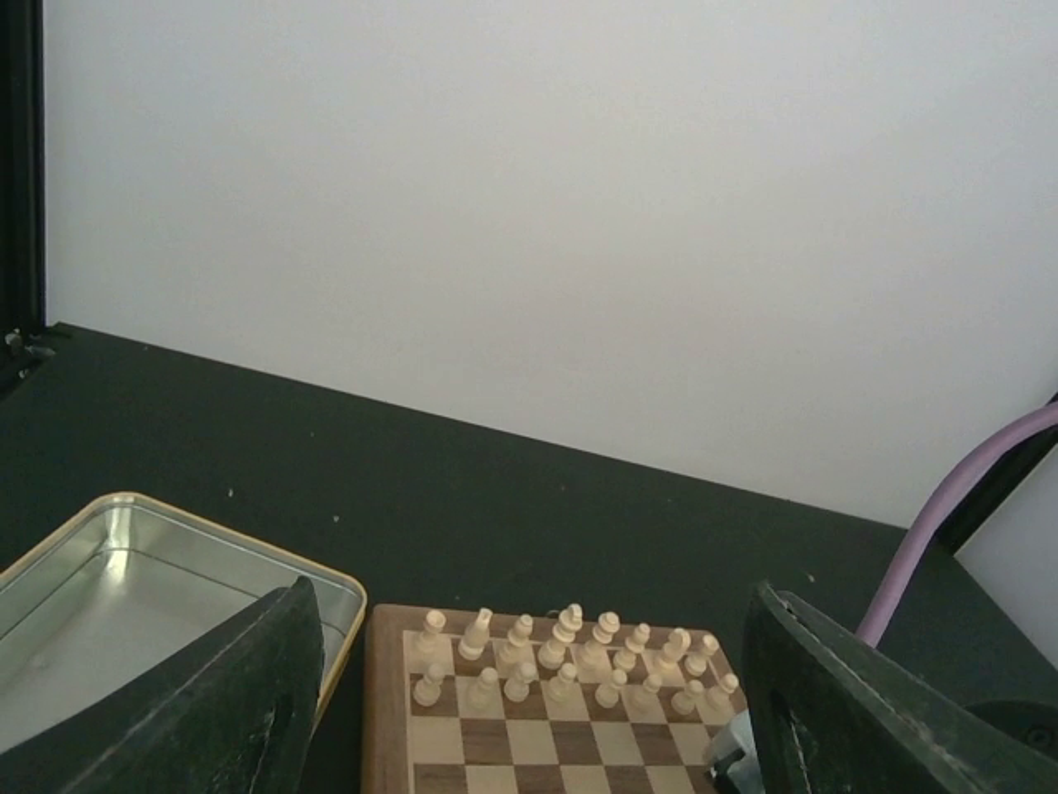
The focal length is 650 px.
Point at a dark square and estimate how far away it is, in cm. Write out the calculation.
Position in the image: (574, 736)
Edge pixels: (576, 722), (576, 763)
Size in pixels = 763 - 722 = 41 px
Real size ~ 2.5 cm
Depth = focal length * real size / size in pixels = 650 * 2.5 / 41 = 39.6 cm
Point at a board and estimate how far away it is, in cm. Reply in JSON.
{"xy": [538, 745], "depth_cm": 40.3}
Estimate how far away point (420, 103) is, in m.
0.578
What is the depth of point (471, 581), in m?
0.534
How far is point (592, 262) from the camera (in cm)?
67.6
